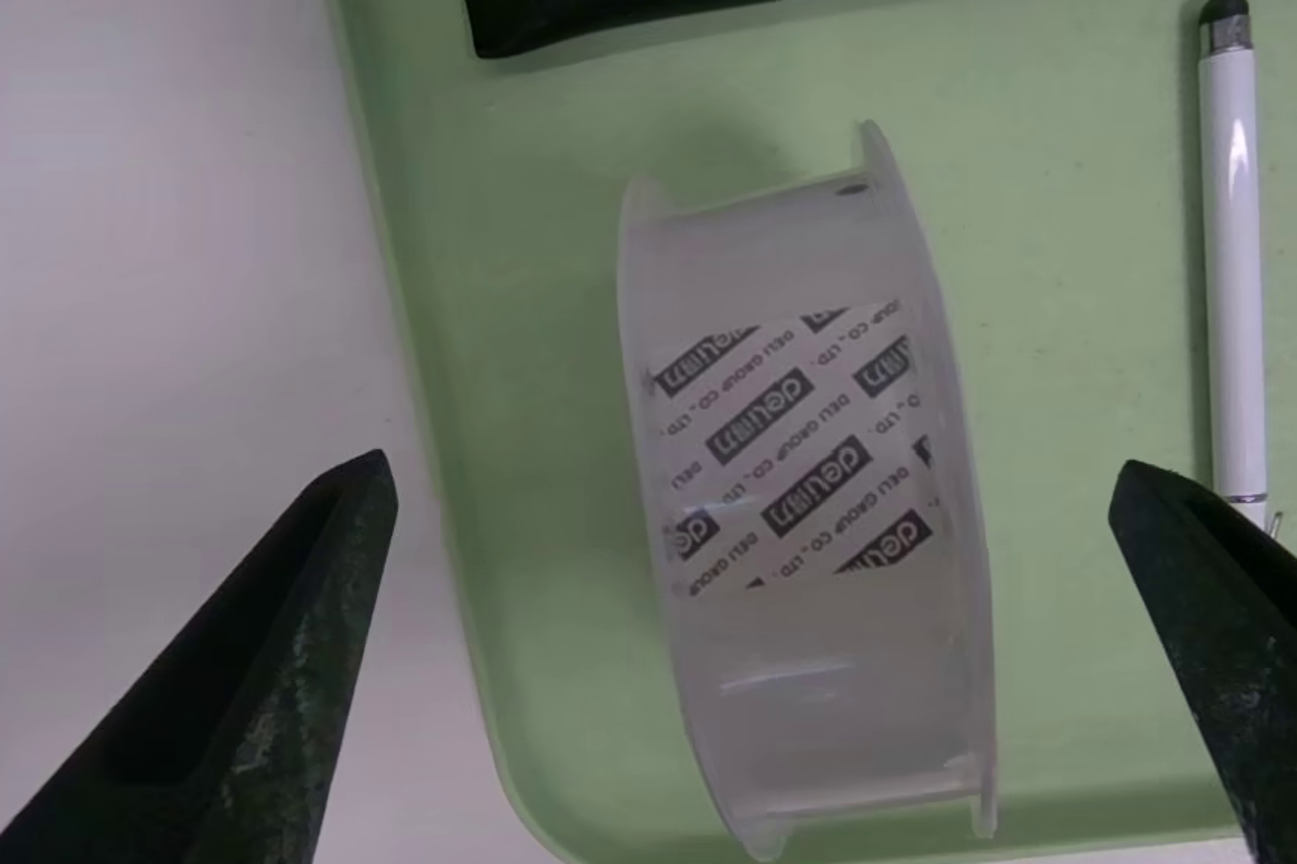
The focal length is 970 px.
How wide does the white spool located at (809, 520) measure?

3.7 centimeters.

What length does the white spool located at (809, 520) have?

8.3 centimeters.

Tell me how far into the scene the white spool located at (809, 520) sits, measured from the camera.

10.8 centimeters.

